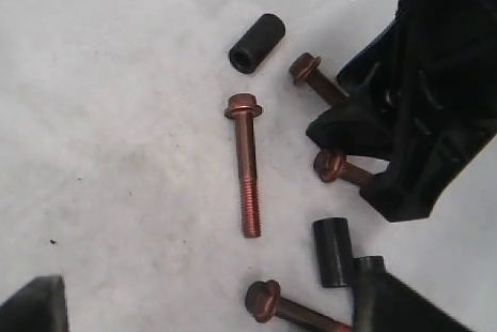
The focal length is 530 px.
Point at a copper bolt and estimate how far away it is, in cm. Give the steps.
Location: (243, 109)
Endpoints: (241, 226), (244, 93)
Span in the image = √((244 - 241)² + (226 - 93)²) = 133 px
Physical span ≈ 6.9 cm
Depth = focal length × physical span / span in the image = 530 × 6.9 / 133 = 27.5 cm
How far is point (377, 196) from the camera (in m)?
0.255
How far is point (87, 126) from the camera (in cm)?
25.5
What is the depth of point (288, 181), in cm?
28.5
